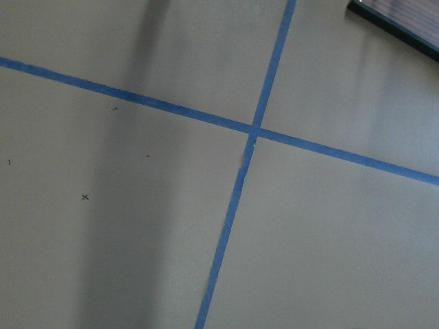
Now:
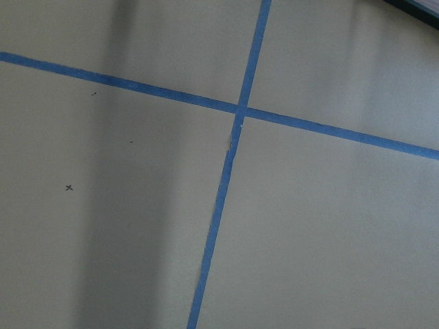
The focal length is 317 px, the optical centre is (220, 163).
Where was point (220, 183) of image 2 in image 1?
[231, 199]
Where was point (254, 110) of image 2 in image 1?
[266, 131]
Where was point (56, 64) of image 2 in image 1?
[80, 79]
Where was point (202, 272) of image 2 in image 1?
[210, 283]
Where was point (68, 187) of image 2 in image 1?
[85, 197]
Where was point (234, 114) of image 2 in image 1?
[247, 134]
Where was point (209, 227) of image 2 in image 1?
[219, 240]
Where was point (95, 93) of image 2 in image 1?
[116, 108]
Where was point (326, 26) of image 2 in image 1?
[338, 55]
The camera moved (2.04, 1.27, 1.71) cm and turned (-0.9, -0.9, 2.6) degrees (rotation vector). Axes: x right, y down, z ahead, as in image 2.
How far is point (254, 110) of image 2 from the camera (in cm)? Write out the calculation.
Same point in image 1: (266, 131)
Lens distortion: small
Corrected for the turn = (266, 131) rotated by (0.9, 0.9, -2.6) degrees = (270, 124)
Parallax in x = 270 - 254 = 16 px
Pixels from centre = 270 - 220 = 50 px
Depth = (focal length * move right - pixels from centre * move ahead) / parallax = (317 * 2.04 - 50 * 1.71) / 16 = (646.68 - 85.5) / 16 = 561.18 / 16 = 35.1 cm
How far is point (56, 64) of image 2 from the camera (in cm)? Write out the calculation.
Same point in image 1: (80, 79)
Lens distortion: small
Corrected for the turn = (80, 79) rotated by (0.9, 0.9, -2.6) degrees = (82, 81)
Parallax in x = 82 - 56 = 26 px
Pixels from centre = 82 - 220 = -138 px
Depth = (focal length * move right - pixels from centre * move ahead) / parallax = (317 * 2.04 - (-138) * 1.71) / 26 = (646.68 - (-235.98)) / 26 = 882.66 / 26 = 33.9 cm
